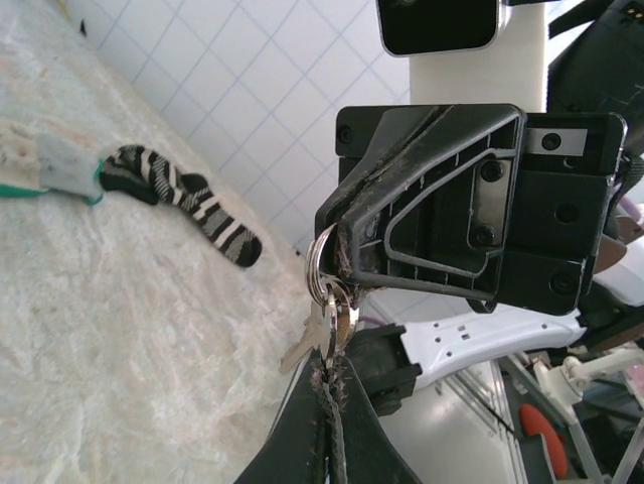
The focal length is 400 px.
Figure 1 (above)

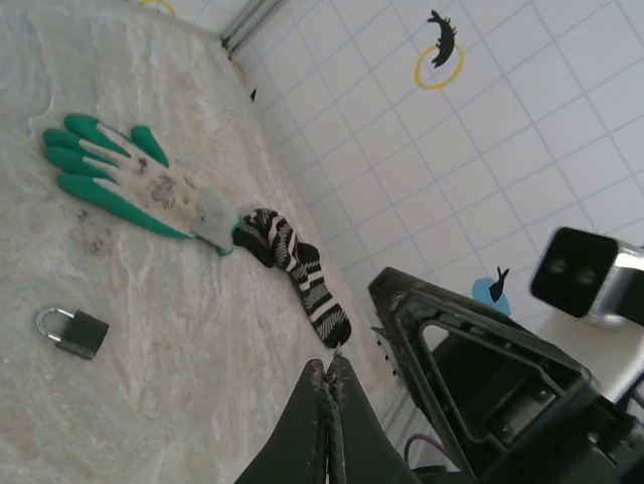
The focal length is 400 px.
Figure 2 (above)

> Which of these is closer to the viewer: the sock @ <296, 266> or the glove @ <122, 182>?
glove
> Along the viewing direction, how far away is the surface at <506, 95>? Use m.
0.596
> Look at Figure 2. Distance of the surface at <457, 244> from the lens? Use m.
0.670
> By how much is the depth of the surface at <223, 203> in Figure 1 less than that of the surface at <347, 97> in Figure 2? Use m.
0.098
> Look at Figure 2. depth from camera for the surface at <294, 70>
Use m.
0.752
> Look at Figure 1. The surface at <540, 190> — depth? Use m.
0.135
